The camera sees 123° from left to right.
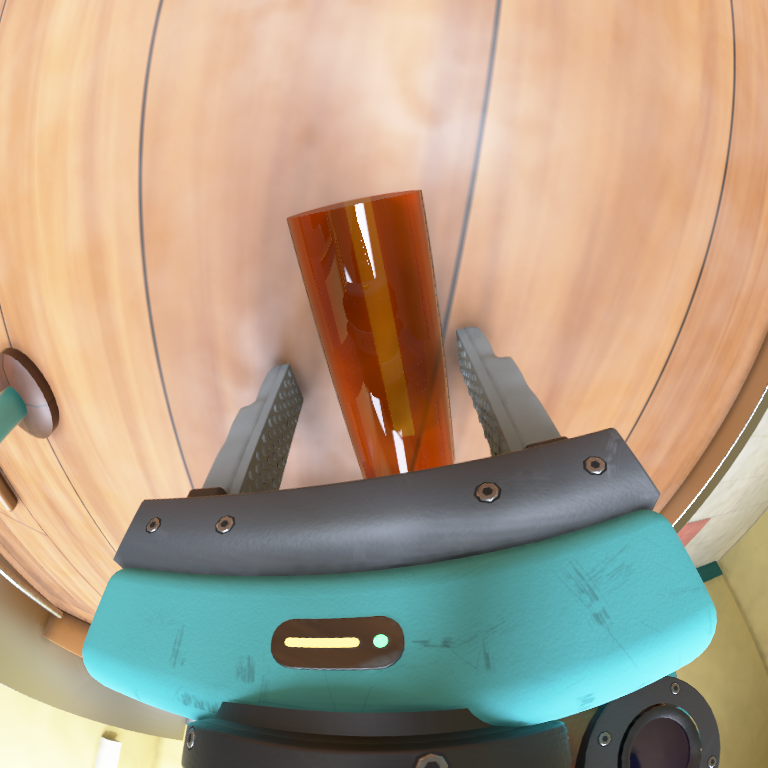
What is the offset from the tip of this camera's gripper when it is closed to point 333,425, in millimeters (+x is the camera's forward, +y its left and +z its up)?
(17, 21, -27)

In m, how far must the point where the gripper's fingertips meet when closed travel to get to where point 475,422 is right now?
0.058

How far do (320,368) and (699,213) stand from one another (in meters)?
0.197

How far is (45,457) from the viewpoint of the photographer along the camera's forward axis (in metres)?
0.188

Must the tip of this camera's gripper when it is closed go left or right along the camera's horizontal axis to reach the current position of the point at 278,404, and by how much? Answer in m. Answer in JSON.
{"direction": "left", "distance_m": 0.036}

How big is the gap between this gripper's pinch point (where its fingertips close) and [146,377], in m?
0.116

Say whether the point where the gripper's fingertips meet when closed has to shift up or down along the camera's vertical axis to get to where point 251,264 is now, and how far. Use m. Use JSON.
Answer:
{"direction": "up", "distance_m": 0.039}

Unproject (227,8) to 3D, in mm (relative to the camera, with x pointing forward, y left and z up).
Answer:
(70, 57, 138)

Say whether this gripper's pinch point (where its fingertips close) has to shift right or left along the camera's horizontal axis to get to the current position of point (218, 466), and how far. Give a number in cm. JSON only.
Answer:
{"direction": "left", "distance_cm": 4.7}

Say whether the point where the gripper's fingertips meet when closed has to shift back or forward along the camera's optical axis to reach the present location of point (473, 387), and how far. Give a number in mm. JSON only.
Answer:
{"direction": "back", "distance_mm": 31}

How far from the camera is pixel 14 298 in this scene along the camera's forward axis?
0.402 ft

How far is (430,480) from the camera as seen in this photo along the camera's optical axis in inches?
2.49

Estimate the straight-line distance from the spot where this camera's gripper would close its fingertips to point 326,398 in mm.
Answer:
28

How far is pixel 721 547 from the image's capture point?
2.512 meters

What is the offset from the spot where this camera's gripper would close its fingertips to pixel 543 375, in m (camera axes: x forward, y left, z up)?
(0.004, -0.078, -0.004)

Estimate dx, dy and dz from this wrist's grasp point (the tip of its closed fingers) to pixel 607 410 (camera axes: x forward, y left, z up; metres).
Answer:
(0.017, -0.125, -0.022)

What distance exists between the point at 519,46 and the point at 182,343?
18.5cm

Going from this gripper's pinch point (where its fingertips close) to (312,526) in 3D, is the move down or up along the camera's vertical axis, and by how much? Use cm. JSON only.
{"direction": "down", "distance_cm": 3.3}

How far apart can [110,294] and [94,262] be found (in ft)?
0.058

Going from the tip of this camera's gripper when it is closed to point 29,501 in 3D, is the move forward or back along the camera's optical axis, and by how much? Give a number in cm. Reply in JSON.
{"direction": "forward", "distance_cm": 7.4}
